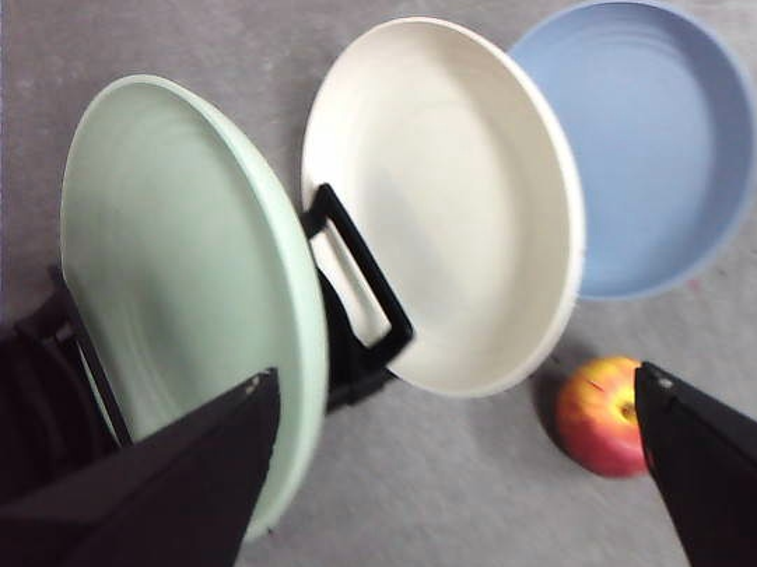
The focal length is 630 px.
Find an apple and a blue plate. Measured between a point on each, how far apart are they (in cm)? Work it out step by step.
Apple: pixel (598, 431), depth ≈ 38.6 cm
Blue plate: pixel (654, 102), depth ≈ 43.3 cm
Gap in the image plane ≈ 21.7 cm
Depth gap = 43.3 - 38.6 = 4.7 cm
Distance = √(gap in the image plane² + depth gap²) = √(21.7² + 4.7²) = 22.2 cm
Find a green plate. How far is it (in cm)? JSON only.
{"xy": [190, 275], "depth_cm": 28.0}
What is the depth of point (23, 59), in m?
0.431
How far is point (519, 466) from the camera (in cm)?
41.2
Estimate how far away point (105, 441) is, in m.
0.323
